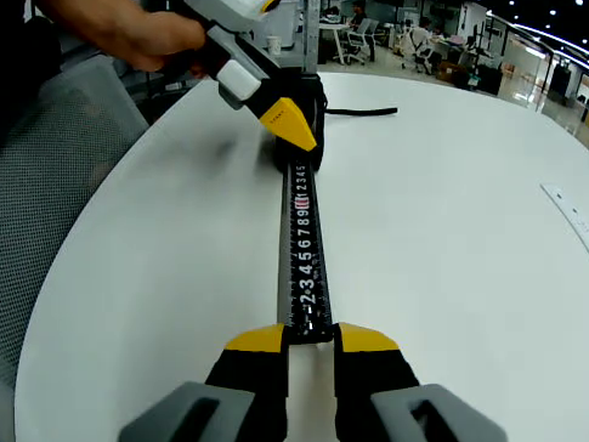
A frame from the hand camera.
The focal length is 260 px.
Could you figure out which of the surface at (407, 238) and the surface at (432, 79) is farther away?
The surface at (432, 79)
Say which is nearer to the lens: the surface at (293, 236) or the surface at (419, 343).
The surface at (419, 343)
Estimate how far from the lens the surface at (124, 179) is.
249 mm
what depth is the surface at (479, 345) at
119 mm
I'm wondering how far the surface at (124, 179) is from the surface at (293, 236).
221 mm
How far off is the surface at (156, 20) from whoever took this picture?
136 mm
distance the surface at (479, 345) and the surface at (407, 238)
99 mm
